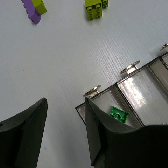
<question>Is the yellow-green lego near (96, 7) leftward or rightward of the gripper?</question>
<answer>right</answer>
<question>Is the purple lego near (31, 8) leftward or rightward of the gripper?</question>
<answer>left</answer>
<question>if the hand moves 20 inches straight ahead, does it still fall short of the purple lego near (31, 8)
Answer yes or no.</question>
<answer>no</answer>
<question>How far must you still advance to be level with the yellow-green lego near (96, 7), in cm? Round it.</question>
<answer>20 centimetres</answer>
